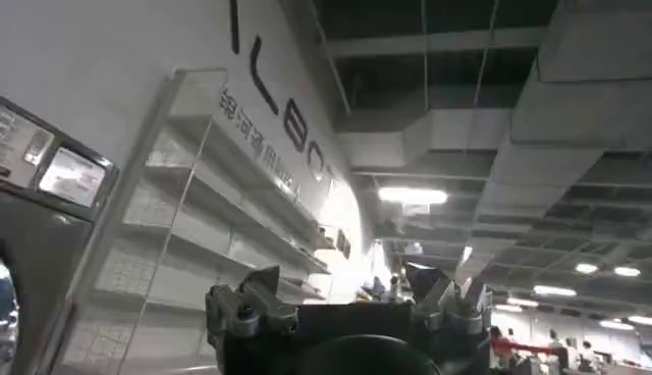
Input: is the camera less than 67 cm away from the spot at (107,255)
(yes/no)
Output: no
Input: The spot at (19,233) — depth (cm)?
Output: about 56.4 cm
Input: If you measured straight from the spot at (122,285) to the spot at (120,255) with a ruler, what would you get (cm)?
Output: about 15.2 cm
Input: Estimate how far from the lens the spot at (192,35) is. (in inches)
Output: about 82.6 in
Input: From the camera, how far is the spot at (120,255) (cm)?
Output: about 166.0 cm
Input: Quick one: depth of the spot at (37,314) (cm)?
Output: about 60.1 cm
